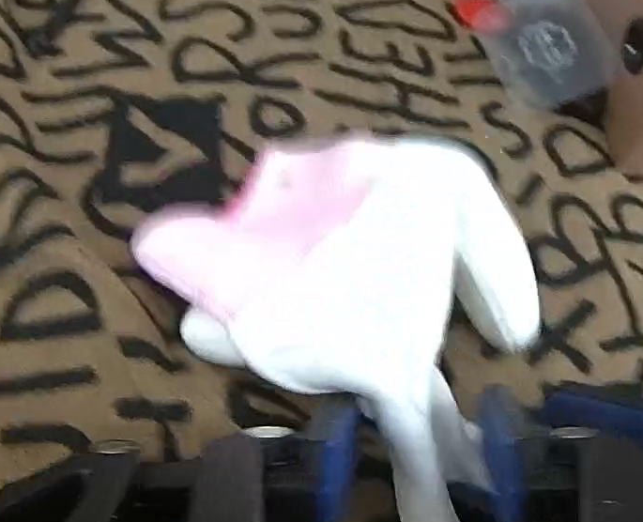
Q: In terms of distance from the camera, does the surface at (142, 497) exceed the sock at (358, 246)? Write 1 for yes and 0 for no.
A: 0
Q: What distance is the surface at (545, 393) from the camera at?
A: 21 centimetres
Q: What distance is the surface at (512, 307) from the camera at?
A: 20 centimetres
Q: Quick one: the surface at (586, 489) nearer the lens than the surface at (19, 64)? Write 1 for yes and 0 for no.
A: 1
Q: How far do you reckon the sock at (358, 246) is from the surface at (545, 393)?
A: 9 centimetres
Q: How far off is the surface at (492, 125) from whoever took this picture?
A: 28 centimetres
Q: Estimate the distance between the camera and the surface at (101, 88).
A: 25 centimetres
